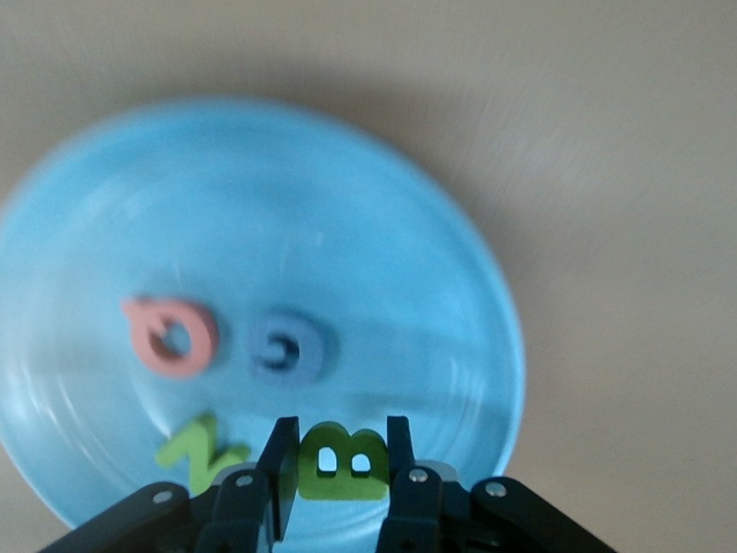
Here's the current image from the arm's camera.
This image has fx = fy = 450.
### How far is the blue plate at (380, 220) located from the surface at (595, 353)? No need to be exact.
10 cm

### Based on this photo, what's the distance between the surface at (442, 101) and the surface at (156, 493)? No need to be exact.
14 cm

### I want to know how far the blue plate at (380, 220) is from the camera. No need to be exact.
15 cm

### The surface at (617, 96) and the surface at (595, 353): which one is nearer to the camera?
the surface at (617, 96)

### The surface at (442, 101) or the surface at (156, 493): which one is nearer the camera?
the surface at (156, 493)

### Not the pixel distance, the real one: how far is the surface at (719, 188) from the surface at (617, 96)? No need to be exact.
5 cm

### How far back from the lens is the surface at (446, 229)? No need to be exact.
14 cm

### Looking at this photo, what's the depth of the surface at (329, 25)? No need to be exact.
15 cm

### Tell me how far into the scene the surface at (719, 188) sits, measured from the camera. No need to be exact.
15 cm

